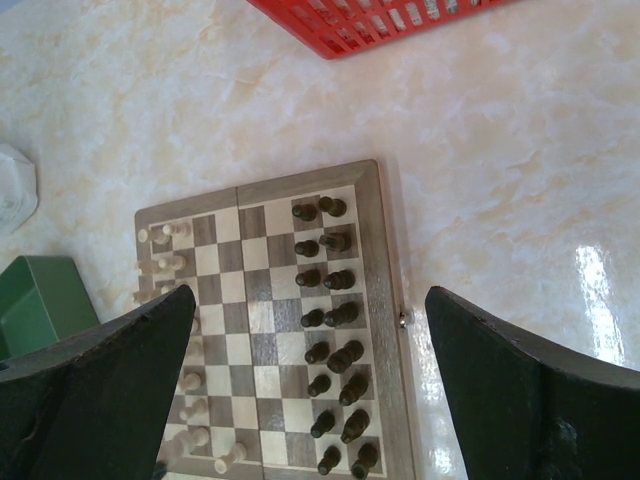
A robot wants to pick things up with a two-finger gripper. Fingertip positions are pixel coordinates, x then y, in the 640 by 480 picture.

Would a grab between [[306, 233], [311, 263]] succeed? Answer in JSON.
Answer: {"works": true}

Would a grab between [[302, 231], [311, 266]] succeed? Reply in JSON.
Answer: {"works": true}

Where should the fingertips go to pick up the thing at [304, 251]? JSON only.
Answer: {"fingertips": [[304, 228], [312, 268]]}

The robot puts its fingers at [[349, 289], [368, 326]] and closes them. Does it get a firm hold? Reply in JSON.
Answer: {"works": false, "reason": "slips"}

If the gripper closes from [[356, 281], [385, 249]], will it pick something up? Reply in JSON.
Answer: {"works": false, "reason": "misses"}

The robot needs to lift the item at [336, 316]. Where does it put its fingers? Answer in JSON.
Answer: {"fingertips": [[337, 295], [352, 332]]}

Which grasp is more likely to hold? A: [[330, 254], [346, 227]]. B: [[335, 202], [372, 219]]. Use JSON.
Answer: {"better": "A", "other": "misses"}

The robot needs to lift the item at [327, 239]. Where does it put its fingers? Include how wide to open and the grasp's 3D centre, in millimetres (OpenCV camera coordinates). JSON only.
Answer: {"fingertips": [[337, 262], [342, 222]], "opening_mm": 35, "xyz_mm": [17, -1, 341]}

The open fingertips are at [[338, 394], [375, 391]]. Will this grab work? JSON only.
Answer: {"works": true}

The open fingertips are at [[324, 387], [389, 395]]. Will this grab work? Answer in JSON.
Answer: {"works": true}

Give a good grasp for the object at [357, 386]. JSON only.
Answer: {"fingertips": [[334, 386], [378, 390]]}

